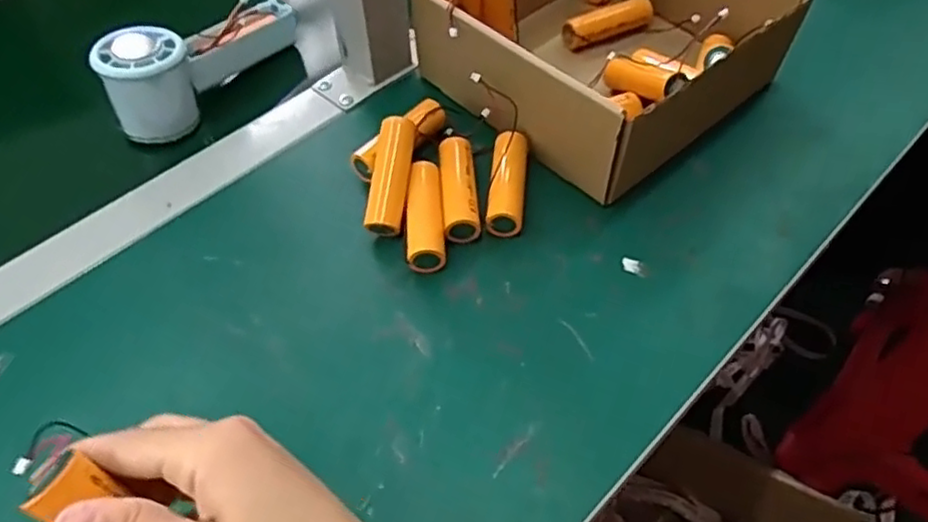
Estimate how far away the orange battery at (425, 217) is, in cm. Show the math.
Opposite edges: (426, 161), (425, 273)
Real size ≈ 6.8 cm
Apparent size = √((426 − 425)² + (273 − 161)²) = 112 px
Focal length ≈ 680 px
Distance from the camera = focal length × real size / apparent size = 680 × 6.8 / 112 = 41.3 cm
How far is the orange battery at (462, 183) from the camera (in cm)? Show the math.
Opposite edges: (453, 136), (464, 243)
Real size ≈ 6.8 cm
Apparent size = √((464 − 453)² + (243 − 136)²) = 108 px
Distance from the camera = focal length × real size / apparent size = 680 × 6.8 / 108 = 42.8 cm
